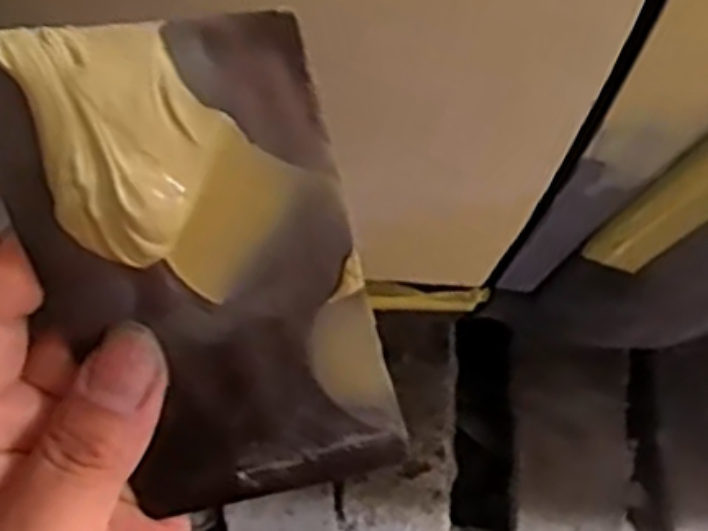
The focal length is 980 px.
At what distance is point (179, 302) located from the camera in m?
0.235

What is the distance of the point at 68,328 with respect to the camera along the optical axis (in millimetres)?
239

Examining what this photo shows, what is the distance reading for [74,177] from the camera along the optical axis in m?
0.203

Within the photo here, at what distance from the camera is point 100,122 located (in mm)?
201

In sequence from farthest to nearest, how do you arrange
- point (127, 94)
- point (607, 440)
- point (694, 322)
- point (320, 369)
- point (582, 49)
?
point (607, 440) > point (694, 322) > point (582, 49) > point (320, 369) > point (127, 94)

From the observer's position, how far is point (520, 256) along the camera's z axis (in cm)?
45.5

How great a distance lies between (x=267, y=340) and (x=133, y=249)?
0.147 feet

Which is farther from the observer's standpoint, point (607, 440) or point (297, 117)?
point (607, 440)

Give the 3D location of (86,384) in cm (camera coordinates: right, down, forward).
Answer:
(-6.3, 2.8, 23.2)

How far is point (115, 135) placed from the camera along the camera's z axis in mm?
202

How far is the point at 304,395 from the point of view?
0.827 feet

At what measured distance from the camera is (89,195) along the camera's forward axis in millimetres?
204

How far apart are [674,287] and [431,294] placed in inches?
4.79

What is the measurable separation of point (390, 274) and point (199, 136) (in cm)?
27.2

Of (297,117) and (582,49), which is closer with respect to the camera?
(297,117)

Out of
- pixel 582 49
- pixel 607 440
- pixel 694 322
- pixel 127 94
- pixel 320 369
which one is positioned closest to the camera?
pixel 127 94

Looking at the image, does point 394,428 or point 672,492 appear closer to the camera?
point 394,428

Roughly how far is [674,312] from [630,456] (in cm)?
49.9

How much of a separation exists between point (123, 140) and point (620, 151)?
0.209m

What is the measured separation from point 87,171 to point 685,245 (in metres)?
0.272

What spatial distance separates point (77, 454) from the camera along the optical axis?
0.224 meters

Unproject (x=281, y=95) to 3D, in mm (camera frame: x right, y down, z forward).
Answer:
(-16, -37, 210)

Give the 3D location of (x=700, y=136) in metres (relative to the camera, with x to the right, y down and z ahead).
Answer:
(0.121, -0.045, 0.336)
